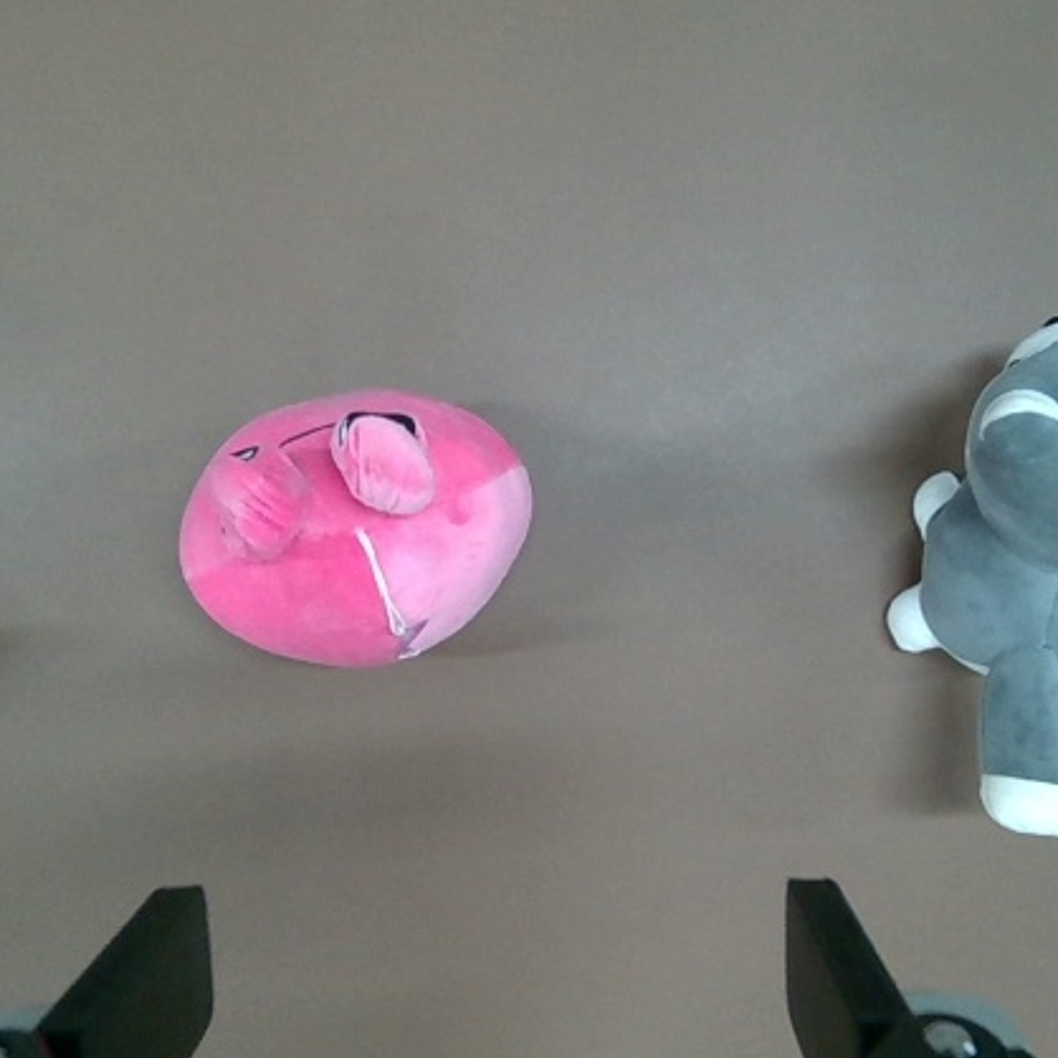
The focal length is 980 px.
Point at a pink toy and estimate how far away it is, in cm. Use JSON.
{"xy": [358, 525], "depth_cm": 45.7}
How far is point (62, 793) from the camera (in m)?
0.62
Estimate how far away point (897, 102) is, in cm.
60.0
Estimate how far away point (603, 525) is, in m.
0.61
